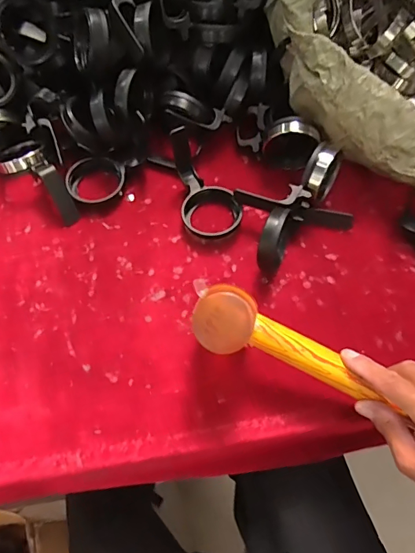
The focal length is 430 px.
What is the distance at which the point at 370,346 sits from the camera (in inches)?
18.14

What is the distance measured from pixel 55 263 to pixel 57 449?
0.21m

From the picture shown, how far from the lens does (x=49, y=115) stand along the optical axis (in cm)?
55.8

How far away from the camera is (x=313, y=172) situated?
49.8 cm

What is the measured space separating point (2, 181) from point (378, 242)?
481 mm

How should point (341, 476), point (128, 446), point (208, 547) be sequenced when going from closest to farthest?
point (128, 446), point (341, 476), point (208, 547)

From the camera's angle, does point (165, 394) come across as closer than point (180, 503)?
Yes

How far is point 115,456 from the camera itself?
16.24 inches

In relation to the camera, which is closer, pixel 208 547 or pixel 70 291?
pixel 70 291

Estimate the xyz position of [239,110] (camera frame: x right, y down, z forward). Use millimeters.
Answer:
(42, -216, 570)

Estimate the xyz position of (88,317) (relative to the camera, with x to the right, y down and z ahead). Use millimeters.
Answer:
(-133, 46, 481)

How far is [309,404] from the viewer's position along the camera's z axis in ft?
1.40

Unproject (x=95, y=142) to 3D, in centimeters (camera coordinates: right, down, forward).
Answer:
(-14.3, -17.1, 55.3)

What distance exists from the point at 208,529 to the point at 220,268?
841mm

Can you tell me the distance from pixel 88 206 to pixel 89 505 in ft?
1.30

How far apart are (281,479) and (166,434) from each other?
17.8 cm

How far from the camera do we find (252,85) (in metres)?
0.56

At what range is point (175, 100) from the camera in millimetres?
550

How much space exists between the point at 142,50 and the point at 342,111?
0.776 ft

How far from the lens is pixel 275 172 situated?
56.2cm

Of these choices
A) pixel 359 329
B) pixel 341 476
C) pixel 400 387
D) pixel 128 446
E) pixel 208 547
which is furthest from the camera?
pixel 208 547

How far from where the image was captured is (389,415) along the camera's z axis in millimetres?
368

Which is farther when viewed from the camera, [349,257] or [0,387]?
[349,257]
